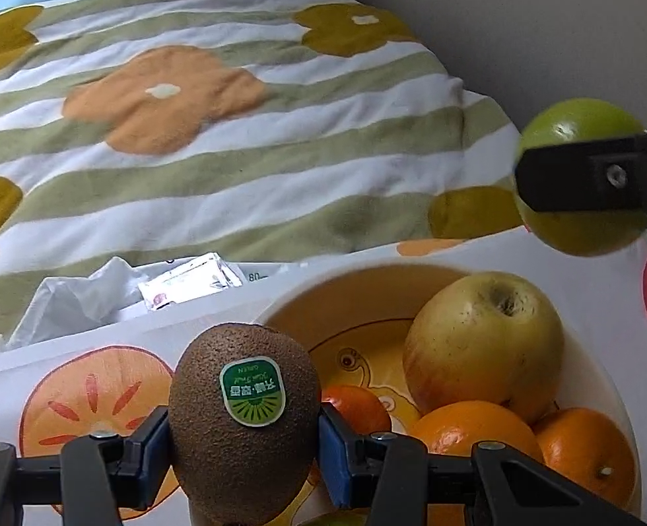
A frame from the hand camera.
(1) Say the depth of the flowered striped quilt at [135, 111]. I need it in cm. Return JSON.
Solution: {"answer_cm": 62.5}
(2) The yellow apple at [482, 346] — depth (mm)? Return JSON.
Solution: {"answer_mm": 179}
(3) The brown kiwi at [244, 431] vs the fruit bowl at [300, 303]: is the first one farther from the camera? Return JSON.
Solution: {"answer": false}
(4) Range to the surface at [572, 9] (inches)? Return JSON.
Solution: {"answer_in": 26.9}
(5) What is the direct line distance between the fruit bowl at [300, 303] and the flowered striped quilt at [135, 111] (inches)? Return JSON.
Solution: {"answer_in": 20.9}
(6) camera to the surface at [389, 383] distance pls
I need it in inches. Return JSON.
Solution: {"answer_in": 8.8}
